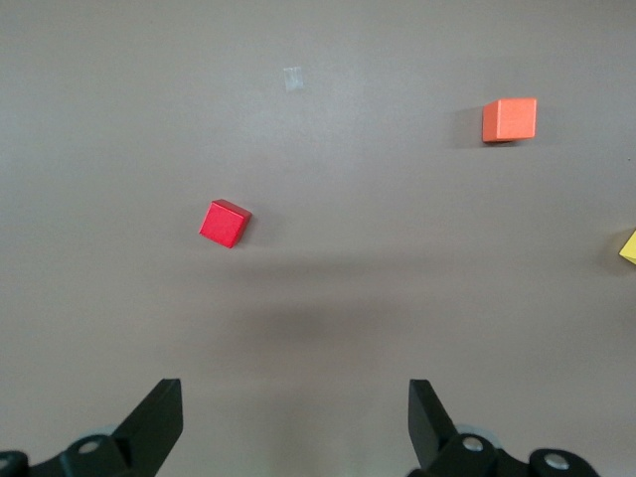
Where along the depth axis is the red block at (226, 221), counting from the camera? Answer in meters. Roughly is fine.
0.51 m
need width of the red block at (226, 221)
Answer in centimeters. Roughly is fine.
5 cm
